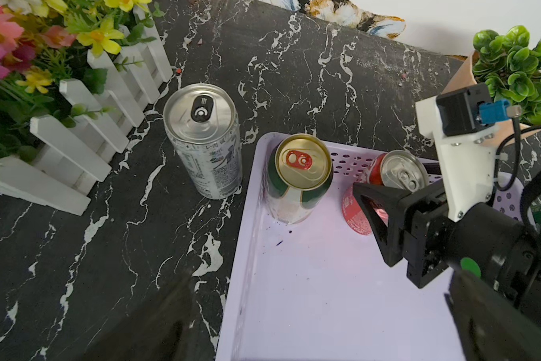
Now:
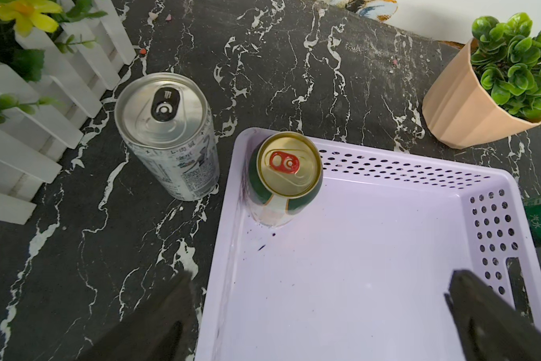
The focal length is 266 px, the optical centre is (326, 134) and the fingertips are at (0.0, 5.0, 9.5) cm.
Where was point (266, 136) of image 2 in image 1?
[284, 138]
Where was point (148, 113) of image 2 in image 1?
[188, 116]
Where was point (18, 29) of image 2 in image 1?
[92, 52]
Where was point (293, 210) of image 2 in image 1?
[307, 203]
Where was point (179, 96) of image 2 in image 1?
[213, 103]
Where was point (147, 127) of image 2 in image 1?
[187, 127]
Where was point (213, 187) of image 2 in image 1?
[237, 188]
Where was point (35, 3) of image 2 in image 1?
[105, 32]
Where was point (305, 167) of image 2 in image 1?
[317, 164]
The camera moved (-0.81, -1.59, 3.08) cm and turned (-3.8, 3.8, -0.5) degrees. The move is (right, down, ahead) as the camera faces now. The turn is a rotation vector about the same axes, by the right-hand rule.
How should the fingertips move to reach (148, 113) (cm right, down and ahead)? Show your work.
In image 1: (188, 116)
Lens distortion: small
Corrected for the turn = (188, 116) rotated by (3.8, -3.8, 0.5) degrees = (164, 96)
Parallax in y = 96 - 113 = -17 px
Pixels from centre = 96 - 134 = -38 px
Depth = (focal length × move down - pixels from centre × move ahead) / parallax = (266 × (-1.59) - (-38) × 3.08) / (-17) = (-422.94 - (-117.04)) / (-17) = -305.9 / (-17) = 18.0 cm
Right of the camera = (x - centre x) × depth / focal length = (148 - 326) × 18.0 / 266 = -12.0 cm
Down from the camera = (y - centre y) × depth / focal length = (113 - 134) × 18.0 / 266 = -1.4 cm
From the fingertips = (right, down, depth) - fingertips = (-12.0, -1.4, 18.0) - (0.0, 5.0, 9.5) = (-12.0, -6.4, 8.5) cm
Between the fingers? no
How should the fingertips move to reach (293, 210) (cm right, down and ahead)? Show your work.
In image 1: (307, 203)
Lens distortion: small
Corrected for the turn = (307, 203) rotated by (3.8, -3.8, 0.5) degrees = (289, 185)
Parallax in y = 185 - 210 = -25 px
Pixels from centre = 185 - 134 = 51 px
Depth = (focal length × move down - pixels from centre × move ahead) / parallax = (266 × (-1.59) - 51 × 3.08) / (-25) = (-422.94 - 157.08) / (-25) = -580.02 / (-25) = 23.2 cm
Right of the camera ≈ -2.8 cm
Down from the camera ≈ 6.2 cm
From the fingertips = (right, down, depth) - fingertips = (-2.8, 6.2, 23.2) - (0.0, 5.0, 9.5) = (-2.8, 1.2, 13.7) cm
Between the fingers? no
